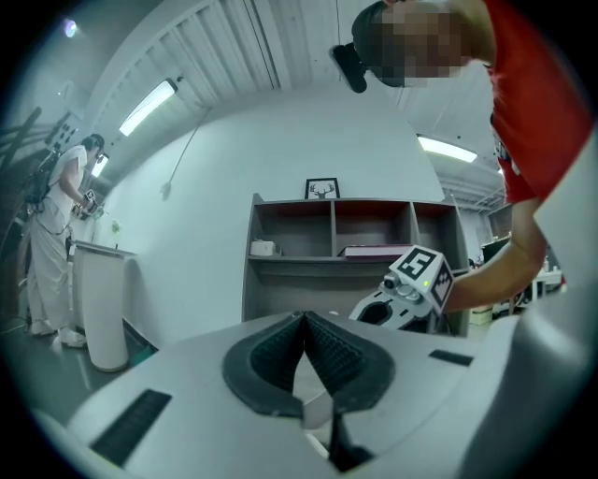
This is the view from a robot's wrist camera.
<question>depth of the spot at pixel (333, 203)
(Unit: inches) Answer in JSON.</question>
<answer>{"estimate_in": 19.5}</answer>
<question>How far does the spot at pixel (220, 241) sit from the spot at pixel (333, 203) (inches)? Answer in JSON.</question>
<answer>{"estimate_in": 23.8}</answer>
<question>please estimate depth for the spot at pixel (392, 190)
(Unit: inches) Answer in JSON.</question>
<answer>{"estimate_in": 24.2}</answer>
<question>Do you think the spot at pixel (282, 303) or the spot at pixel (282, 111) is closer to the camera? Answer in JSON.</question>
<answer>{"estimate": "spot at pixel (282, 303)"}</answer>
<question>Say the depth of the spot at pixel (220, 241). (Unit: inches) Answer in JSON.</question>
<answer>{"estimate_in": 27.6}</answer>
<question>Give me the range from the camera to the spot at pixel (320, 174). (Unit: inches) Answer in JSON.</question>
<answer>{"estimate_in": 27.5}</answer>
<question>depth from camera for the spot at pixel (298, 112)
(Unit: inches) Answer in JSON.</question>
<answer>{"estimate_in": 34.5}</answer>
<question>How much is the distance from the spot at pixel (282, 303) to the spot at pixel (298, 112) (inches)? Answer in JSON.</question>
<answer>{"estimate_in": 50.9}</answer>
